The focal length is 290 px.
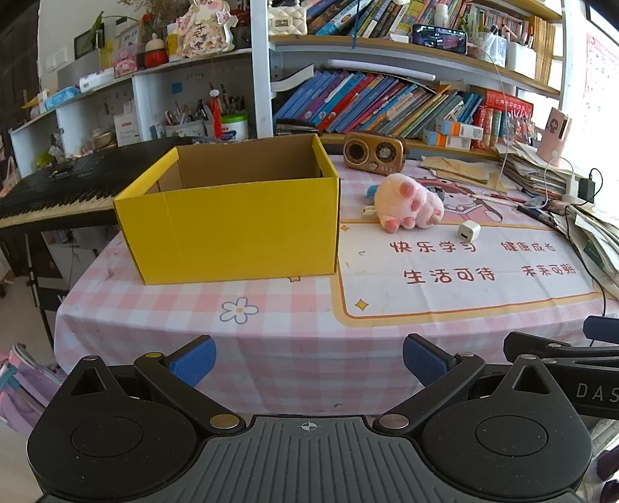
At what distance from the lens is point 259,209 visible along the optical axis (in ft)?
0.896

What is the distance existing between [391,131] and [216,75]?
2.091 ft

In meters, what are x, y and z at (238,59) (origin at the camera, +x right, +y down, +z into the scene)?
(-0.250, -0.719, 0.790)

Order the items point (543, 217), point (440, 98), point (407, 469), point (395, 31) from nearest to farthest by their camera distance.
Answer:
point (407, 469), point (543, 217), point (395, 31), point (440, 98)

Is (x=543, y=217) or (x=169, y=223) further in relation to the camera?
(x=543, y=217)

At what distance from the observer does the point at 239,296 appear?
0.307 metres

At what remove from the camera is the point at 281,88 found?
0.658 metres

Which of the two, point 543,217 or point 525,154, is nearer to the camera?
point 543,217

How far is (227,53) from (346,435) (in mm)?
860

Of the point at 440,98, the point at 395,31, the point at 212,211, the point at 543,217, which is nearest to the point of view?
the point at 212,211

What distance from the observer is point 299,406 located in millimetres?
346

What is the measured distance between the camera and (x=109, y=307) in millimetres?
287

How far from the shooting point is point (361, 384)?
1.013 ft

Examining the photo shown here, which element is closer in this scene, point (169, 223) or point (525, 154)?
point (169, 223)

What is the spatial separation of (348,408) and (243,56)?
0.974m

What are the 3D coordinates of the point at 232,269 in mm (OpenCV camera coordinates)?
(-88, 3, 317)

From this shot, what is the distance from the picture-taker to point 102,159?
0.669m

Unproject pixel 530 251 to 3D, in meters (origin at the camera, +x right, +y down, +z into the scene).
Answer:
(0.366, -0.026, 0.380)

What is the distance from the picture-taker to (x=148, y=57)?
57.4 cm

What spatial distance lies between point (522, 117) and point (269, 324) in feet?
3.200

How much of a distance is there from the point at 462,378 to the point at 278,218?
0.236m

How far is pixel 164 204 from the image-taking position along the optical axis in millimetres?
258

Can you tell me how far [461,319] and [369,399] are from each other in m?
0.150
